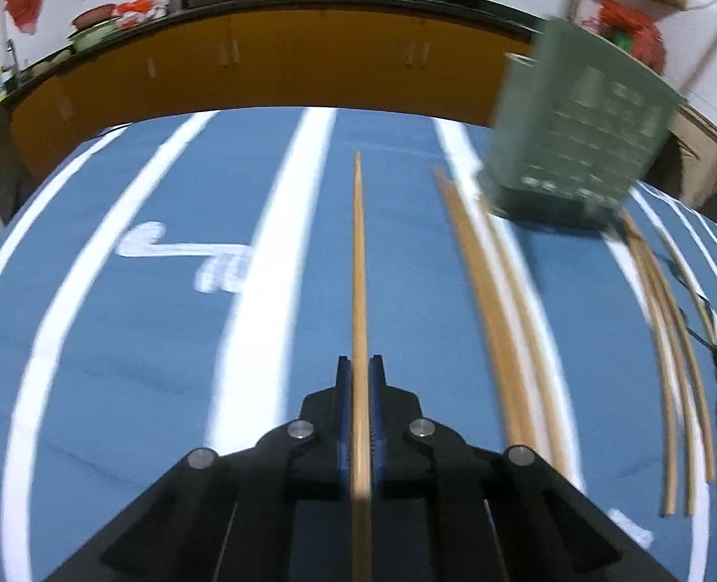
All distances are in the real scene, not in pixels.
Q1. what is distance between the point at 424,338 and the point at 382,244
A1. 61 millimeters

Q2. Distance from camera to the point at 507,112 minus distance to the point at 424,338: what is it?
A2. 28 millimeters

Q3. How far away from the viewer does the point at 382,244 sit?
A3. 176 millimeters

